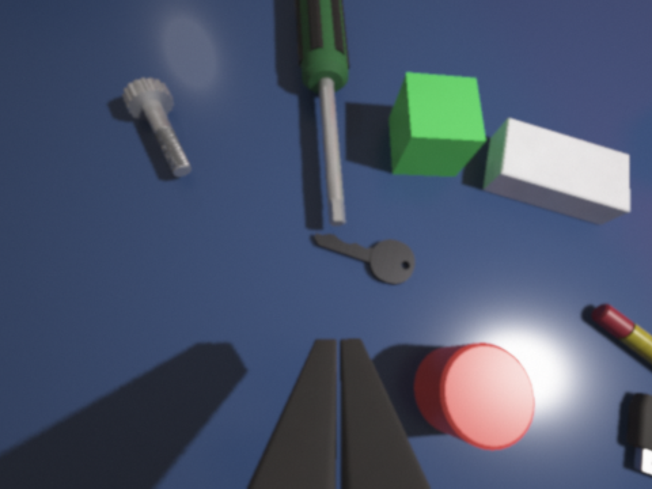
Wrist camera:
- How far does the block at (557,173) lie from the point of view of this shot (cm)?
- approx. 17.0 cm
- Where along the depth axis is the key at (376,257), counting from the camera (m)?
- approx. 0.167 m
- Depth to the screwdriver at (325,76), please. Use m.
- approx. 0.178 m
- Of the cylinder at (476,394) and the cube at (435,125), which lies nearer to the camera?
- the cylinder
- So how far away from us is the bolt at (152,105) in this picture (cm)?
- approx. 17.0 cm
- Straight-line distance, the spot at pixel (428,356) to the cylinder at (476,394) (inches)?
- approx. 1.2 in
